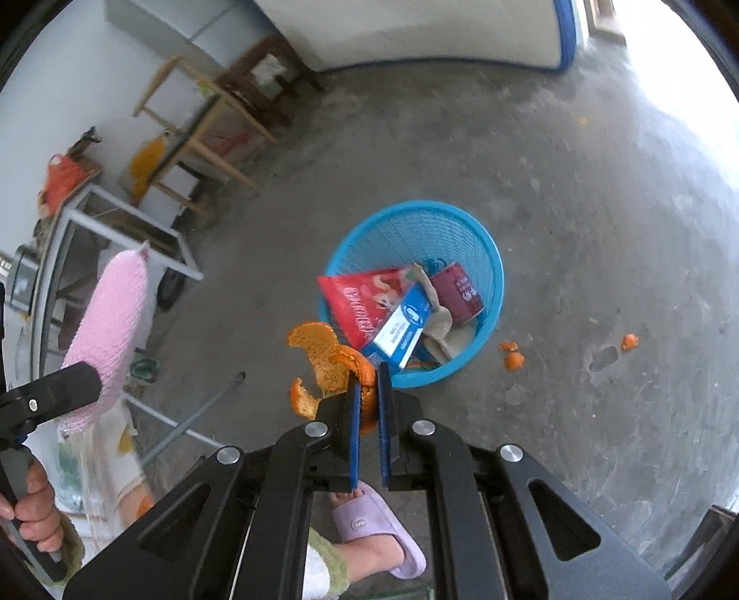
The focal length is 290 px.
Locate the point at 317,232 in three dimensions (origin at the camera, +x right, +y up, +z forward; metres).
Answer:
(-0.137, 0.204, 0.777)

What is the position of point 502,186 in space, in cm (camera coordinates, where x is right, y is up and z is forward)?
(30.4, 26.4, 54.3)

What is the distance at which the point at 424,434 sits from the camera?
0.074 meters

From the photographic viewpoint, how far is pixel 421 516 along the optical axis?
16.54 inches

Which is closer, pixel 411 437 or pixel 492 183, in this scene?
pixel 411 437

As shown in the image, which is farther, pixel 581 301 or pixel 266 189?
pixel 266 189

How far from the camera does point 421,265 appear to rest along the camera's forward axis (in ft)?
1.503

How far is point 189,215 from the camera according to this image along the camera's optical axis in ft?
4.659

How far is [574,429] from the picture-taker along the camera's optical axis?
34.7 cm

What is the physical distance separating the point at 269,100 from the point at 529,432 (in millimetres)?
1490

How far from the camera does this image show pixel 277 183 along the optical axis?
986mm

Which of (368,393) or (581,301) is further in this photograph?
(581,301)

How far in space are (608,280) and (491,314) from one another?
334 millimetres

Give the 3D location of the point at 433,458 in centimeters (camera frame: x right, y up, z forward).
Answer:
(1.8, -4.0, 6.6)

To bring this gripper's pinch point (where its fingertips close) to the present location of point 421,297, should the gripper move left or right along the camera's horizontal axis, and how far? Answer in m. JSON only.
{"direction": "right", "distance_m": 0.077}

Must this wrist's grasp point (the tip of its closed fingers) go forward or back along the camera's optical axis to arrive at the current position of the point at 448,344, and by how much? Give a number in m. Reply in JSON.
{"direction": "forward", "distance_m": 0.288}

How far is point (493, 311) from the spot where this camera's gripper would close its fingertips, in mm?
205

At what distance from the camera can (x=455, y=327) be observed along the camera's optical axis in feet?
1.407

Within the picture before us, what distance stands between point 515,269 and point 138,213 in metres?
1.687

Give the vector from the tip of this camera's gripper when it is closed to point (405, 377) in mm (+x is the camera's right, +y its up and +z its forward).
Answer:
(44, -47, 189)

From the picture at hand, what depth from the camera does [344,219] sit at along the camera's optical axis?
2.433 feet

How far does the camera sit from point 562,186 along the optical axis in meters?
0.470

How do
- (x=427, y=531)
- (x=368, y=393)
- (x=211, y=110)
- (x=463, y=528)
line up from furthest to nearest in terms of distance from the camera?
(x=211, y=110), (x=427, y=531), (x=368, y=393), (x=463, y=528)

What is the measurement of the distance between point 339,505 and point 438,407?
0.276 meters

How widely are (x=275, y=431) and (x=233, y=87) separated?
1339mm

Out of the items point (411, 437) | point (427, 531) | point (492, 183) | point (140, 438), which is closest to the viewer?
point (411, 437)

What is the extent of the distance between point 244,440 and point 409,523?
511 millimetres
